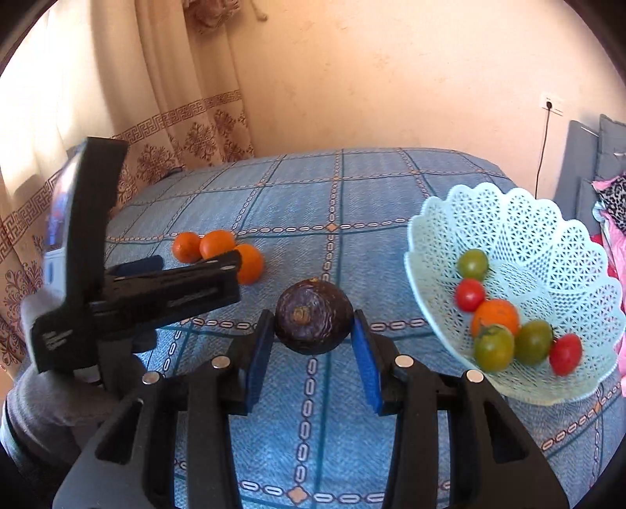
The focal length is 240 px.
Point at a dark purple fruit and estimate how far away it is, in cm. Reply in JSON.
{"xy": [313, 315], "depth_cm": 10.8}
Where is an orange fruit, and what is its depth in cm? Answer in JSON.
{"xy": [216, 242], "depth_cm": 24.3}
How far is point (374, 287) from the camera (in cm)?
20.0
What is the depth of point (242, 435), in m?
0.124
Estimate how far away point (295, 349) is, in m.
0.112
